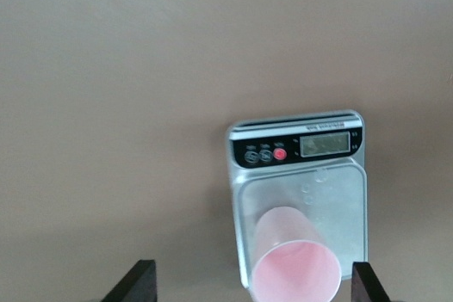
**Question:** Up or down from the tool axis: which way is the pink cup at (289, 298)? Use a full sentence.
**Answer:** To aim directly at the pink cup at (289, 298), the end effector must shift, in its own frame, down.

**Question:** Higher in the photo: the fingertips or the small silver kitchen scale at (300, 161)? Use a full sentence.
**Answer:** In the photo, the small silver kitchen scale at (300, 161) appears higher than the fingertips.

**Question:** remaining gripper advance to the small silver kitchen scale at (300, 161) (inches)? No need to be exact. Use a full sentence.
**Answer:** The forward offset of the small silver kitchen scale at (300, 161) from the gripper's fingertips along the gripper's pointing direction is 7 inches.

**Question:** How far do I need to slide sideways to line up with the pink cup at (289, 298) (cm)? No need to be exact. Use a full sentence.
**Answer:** The lateral shift required before the jaws line up with the pink cup at (289, 298) is 2 centimetres right.

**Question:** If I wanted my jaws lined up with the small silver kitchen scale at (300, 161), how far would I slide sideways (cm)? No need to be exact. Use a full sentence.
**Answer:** To line the gripper up with the small silver kitchen scale at (300, 161), it needs to move 3 centimetres right.

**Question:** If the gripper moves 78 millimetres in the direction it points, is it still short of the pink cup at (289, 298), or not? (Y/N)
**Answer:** Y

